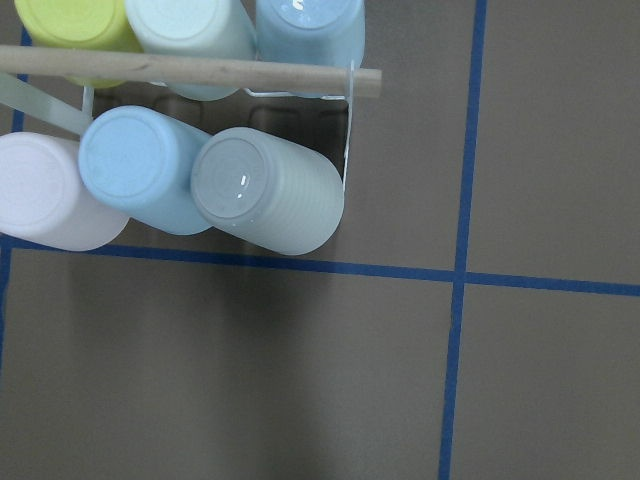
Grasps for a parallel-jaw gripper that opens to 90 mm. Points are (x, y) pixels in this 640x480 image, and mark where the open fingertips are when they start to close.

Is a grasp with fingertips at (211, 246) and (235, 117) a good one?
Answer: Yes

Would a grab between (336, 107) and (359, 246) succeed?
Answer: No

